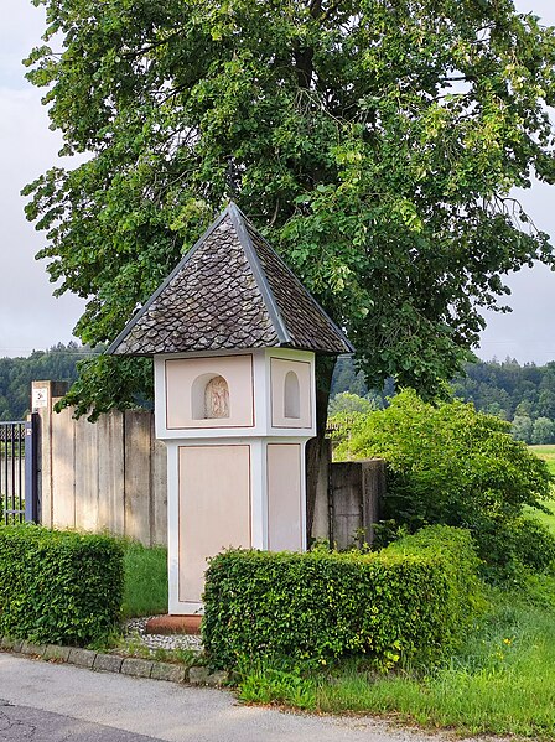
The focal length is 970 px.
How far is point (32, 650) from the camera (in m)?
9.891
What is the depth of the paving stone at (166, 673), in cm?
884.4
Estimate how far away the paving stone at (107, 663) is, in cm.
925.0
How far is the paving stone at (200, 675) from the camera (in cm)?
870.3
